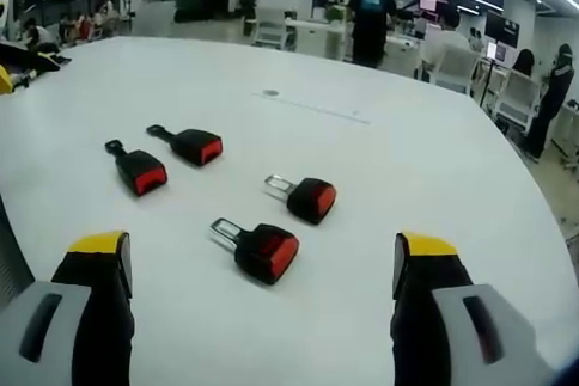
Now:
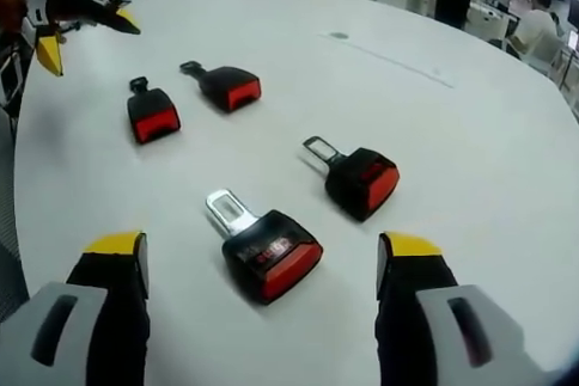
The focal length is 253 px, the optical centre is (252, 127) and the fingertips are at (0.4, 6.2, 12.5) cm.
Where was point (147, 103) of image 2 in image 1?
[136, 162]
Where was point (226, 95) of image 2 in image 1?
[200, 151]
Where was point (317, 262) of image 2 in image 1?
[297, 251]
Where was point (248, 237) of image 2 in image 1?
[252, 239]
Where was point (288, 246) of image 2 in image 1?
[280, 241]
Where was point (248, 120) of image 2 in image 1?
[216, 170]
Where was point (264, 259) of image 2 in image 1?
[267, 250]
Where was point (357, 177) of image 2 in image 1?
[308, 196]
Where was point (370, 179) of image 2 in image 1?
[317, 195]
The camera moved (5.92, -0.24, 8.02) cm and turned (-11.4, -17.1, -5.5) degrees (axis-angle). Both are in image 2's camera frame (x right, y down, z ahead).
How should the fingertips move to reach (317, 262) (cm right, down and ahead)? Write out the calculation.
In image 1: (297, 251)
Lens distortion: noticeable, but triangulation still works here
With the camera's turn undone = (297, 251) rotated by (11.4, 17.1, 5.5) degrees = (364, 209)
Shift in y = 209 - 262 = -53 px
Pixels from centre = 209 - 127 = 82 px
Depth = (focal length * move down - pixels from centre * move ahead) / shift = (253 * (-0.24) - 82 * 8.02) / (-53) = (-60.72 - 657.64) / (-53) = -718.36 / (-53) = 13.6 cm
Right of the camera ≈ 4.0 cm
Down from the camera ≈ 8.3 cm
Offset = (right, down, depth) - fingertips = (4.0, 8.3, 13.6) - (0.4, 6.2, 12.5) = (3.6, 2.1, 1.1) cm
If I closed now, would that point be between the fingertips? no
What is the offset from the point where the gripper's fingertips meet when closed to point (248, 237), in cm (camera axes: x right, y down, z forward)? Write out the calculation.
In image 1: (252, 239)
Lens distortion: small
With the camera's turn undone = (252, 239) rotated by (11.4, 17.1, 5.5) degrees = (319, 189)
Shift in x = 319 - 248 = 71 px
Pixels from centre = 319 - 252 = 67 px
Depth = (focal length * move right - pixels from centre * move ahead) / shift = (253 * 5.92 - 67 * 8.02) / 71 = (1497.76 - 537.34) / 71 = 960.42 / 71 = 13.5 cm
Right of the camera ≈ -0.2 cm
Down from the camera ≈ 6.3 cm
Offset = (right, down, depth) - fingertips = (-0.2, 6.3, 13.5) - (0.4, 6.2, 12.5) = (-0.6, 0.1, 1.0) cm
If I closed now, would that point be between the fingertips? maybe
